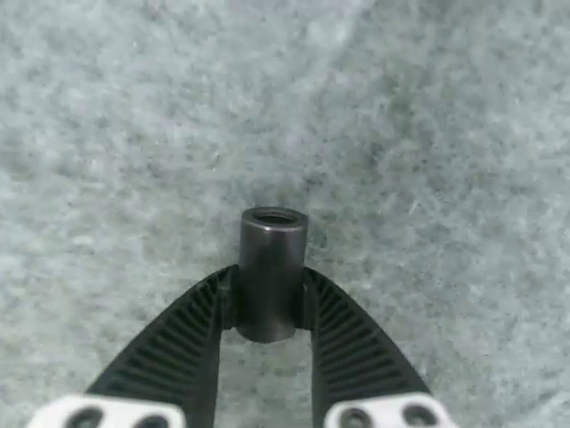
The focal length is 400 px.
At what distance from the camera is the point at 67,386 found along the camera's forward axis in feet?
0.426

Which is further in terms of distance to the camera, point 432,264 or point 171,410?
point 432,264

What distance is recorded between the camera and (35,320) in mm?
125

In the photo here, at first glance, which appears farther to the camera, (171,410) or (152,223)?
(152,223)

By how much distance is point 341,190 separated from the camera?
124mm

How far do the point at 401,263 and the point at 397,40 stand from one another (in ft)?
0.221

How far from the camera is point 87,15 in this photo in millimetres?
111

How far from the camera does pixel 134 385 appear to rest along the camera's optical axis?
82 millimetres

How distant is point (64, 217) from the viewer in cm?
12.0

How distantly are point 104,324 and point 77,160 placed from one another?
5.1 cm

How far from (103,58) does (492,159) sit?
0.119 meters

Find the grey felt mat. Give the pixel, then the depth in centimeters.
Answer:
[107, 134], 11.7 centimeters

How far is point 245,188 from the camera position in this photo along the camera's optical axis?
12.2cm

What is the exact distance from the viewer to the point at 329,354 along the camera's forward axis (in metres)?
0.094

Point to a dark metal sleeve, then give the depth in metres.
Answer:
(272,238), 0.109 metres

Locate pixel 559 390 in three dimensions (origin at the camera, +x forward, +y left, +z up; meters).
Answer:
(0.142, -0.099, -0.064)

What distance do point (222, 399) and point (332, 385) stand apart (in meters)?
0.065

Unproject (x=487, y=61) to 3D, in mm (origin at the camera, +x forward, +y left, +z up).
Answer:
(120, -61, 44)
